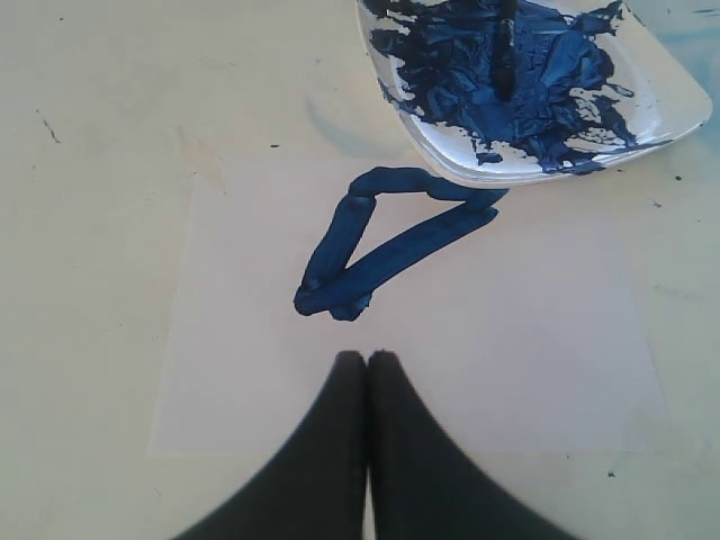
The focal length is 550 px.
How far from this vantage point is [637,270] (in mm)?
371

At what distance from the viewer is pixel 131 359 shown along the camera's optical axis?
1.101 ft

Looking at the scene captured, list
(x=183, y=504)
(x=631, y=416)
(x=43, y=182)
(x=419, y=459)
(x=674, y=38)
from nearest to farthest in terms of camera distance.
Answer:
1. (x=419, y=459)
2. (x=183, y=504)
3. (x=631, y=416)
4. (x=43, y=182)
5. (x=674, y=38)

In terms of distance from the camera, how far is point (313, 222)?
38.9 centimetres

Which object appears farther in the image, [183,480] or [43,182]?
[43,182]

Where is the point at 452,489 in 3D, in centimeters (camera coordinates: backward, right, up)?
(-6.9, 1.2, -3.0)

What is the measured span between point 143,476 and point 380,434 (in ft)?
0.865

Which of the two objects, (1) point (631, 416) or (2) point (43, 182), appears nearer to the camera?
(1) point (631, 416)

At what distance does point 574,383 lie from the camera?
0.329 m

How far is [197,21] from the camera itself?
1.629 ft

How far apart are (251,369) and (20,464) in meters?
0.130

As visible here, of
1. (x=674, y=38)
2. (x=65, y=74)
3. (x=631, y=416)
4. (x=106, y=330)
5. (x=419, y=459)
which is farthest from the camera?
(x=674, y=38)

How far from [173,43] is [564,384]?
40.9cm

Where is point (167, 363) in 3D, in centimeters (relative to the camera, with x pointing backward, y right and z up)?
(-33.4, -11.5, -7.1)

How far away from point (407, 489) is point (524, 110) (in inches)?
16.10

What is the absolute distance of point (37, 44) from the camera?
0.476 m

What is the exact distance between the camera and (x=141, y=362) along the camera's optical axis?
0.334 meters

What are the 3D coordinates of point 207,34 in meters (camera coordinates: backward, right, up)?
(-0.488, -0.132, 0.184)

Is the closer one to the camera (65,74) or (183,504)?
(183,504)

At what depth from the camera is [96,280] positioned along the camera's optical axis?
0.362m

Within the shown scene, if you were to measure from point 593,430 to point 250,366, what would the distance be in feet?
0.659

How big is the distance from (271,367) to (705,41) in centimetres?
47.0

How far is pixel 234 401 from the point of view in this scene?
1.058ft
